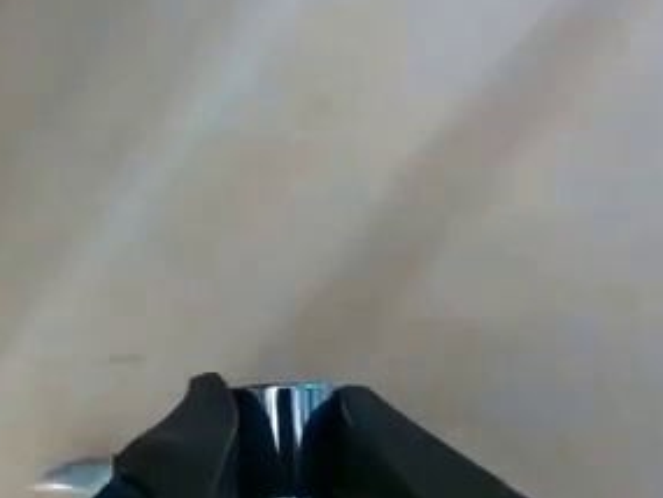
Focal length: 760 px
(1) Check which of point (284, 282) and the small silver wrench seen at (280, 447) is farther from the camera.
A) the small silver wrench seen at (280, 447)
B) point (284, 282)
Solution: B
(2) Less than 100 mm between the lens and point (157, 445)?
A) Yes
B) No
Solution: A
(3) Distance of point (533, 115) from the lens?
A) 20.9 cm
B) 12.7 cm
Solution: B
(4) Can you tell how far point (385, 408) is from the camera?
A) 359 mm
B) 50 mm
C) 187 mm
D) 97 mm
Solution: D
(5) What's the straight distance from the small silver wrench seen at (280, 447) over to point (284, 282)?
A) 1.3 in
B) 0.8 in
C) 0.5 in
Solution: A
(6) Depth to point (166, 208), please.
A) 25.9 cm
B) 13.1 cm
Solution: B
